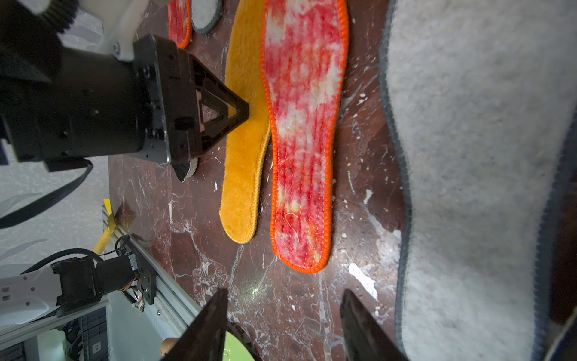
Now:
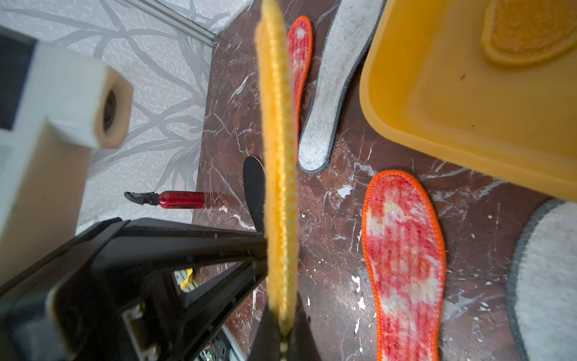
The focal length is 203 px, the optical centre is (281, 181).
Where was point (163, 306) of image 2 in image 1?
moved
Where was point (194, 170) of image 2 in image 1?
hidden
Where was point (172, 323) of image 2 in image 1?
moved
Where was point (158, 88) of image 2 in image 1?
out of view
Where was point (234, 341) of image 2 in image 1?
[159, 266]
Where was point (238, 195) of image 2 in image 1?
hidden
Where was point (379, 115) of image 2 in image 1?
out of view
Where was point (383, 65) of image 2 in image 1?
out of view
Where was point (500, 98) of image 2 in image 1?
out of view
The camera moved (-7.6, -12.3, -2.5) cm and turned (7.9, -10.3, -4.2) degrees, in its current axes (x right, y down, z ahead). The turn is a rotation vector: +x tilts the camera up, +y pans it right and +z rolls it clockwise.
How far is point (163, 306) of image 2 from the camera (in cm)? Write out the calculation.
Same point in image 1: it moved, so can't triangulate
Depth ≈ 9.1 cm
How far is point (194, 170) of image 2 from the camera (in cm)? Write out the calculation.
Same point in image 1: hidden, so can't triangulate
Depth ≈ 74.1 cm
